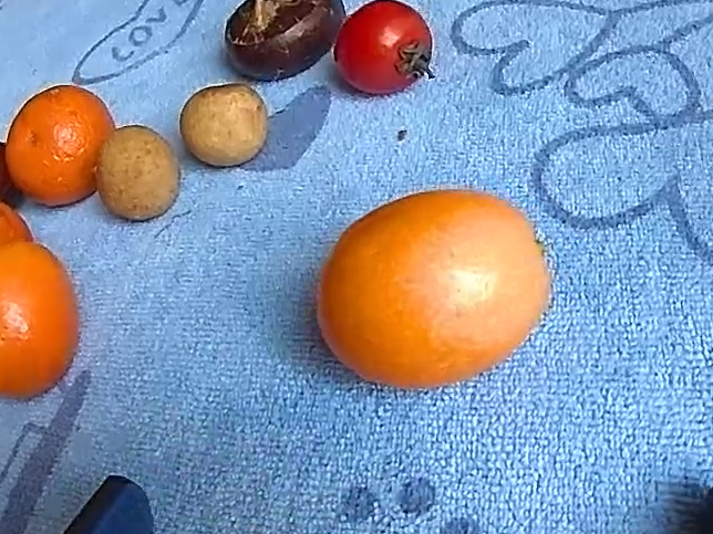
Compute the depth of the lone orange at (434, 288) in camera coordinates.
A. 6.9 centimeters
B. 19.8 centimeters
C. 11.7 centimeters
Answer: C. 11.7 centimeters
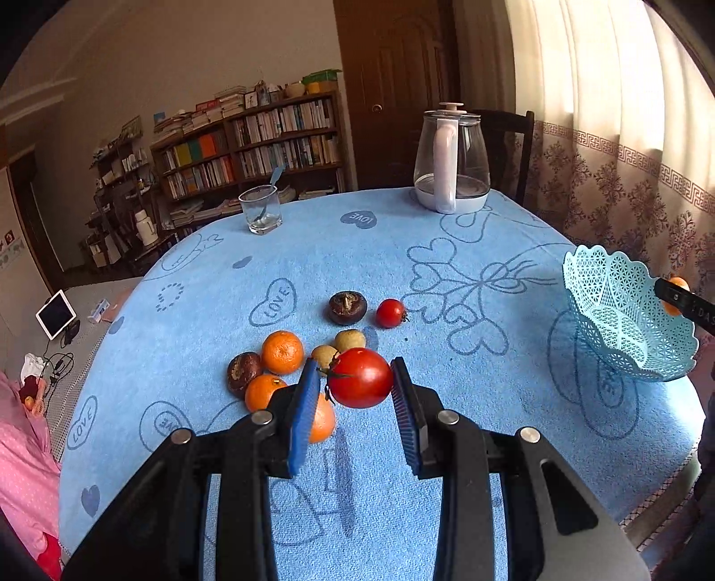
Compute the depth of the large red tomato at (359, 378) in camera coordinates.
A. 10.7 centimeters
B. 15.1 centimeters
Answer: A. 10.7 centimeters
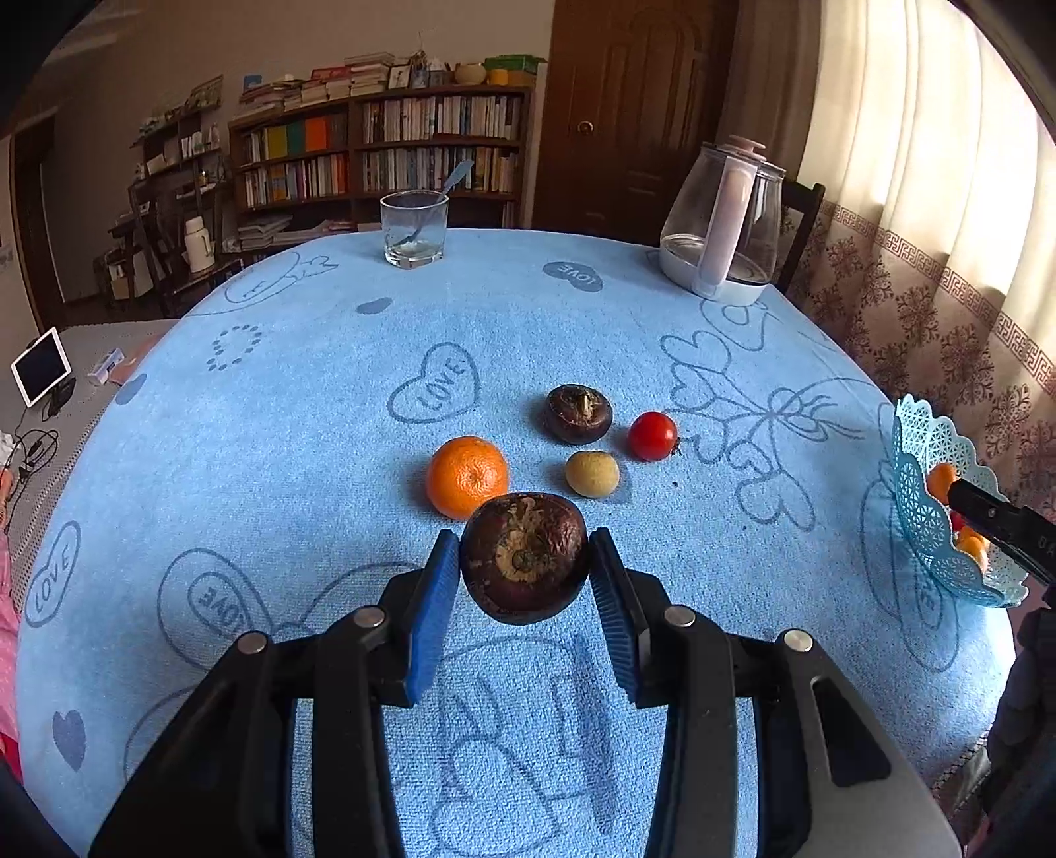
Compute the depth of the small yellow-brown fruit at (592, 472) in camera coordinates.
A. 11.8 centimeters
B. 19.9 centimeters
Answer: B. 19.9 centimeters
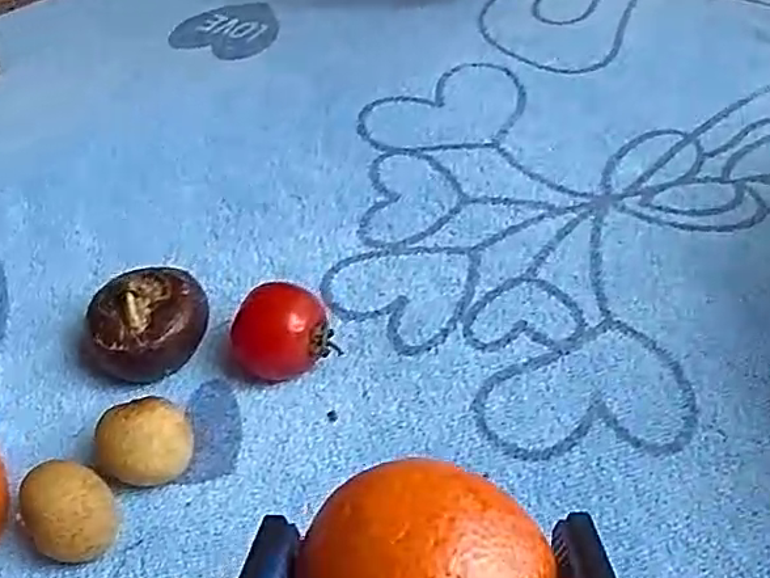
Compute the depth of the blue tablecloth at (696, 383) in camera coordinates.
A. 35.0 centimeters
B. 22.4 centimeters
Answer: B. 22.4 centimeters
